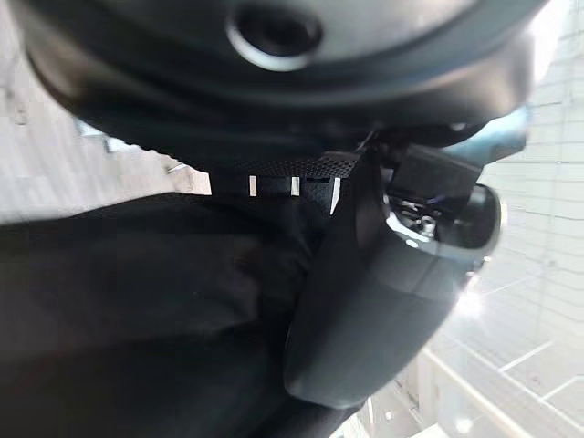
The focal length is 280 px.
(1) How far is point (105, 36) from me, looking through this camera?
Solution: Approx. 4.2 cm.
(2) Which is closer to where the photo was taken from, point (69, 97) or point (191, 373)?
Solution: Point (69, 97).
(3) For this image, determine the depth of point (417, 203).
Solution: Approx. 6.9 cm.
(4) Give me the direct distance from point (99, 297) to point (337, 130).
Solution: Approx. 9.4 cm.
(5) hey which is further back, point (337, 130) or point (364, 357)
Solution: Point (364, 357).
